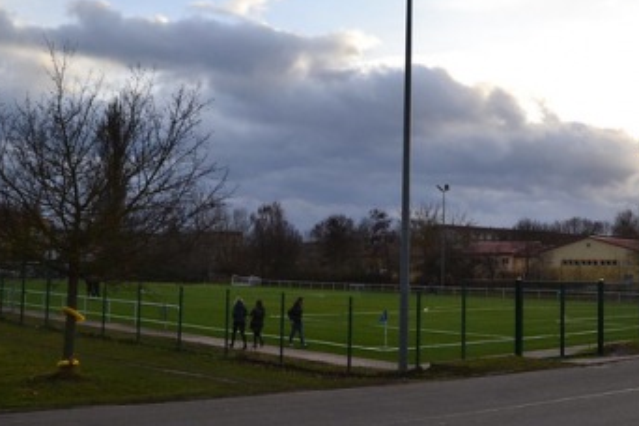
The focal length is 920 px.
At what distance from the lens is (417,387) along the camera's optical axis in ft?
58.4

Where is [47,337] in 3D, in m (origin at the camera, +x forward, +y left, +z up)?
(30.18, 8.59, -3.92)

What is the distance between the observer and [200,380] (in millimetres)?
19545

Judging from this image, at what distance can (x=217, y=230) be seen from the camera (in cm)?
2250

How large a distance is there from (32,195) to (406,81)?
27.8 ft

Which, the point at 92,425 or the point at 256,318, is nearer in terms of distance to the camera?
the point at 92,425

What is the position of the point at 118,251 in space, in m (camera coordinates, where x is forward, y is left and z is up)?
(17.56, 3.72, -0.70)

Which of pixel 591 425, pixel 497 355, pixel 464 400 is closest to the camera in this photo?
pixel 591 425

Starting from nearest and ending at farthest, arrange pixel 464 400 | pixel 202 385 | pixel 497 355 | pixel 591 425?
pixel 591 425
pixel 464 400
pixel 202 385
pixel 497 355

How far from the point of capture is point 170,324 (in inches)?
1439

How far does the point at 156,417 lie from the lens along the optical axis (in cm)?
1337

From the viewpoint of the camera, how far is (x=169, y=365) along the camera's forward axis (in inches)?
894

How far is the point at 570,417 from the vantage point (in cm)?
1303

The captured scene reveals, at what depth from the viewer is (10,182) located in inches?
671

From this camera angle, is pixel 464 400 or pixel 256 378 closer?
pixel 464 400

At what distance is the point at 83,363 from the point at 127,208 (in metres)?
6.09

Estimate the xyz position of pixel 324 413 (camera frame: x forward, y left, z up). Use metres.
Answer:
(13.72, -0.08, -2.95)

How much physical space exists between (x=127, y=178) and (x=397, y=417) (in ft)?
24.0

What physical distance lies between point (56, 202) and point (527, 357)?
13.0m

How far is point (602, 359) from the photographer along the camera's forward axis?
2400cm

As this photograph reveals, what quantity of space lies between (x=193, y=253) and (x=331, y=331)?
48.8ft

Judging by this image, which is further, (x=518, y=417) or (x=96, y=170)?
(x=96, y=170)

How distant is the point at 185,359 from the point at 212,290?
182ft
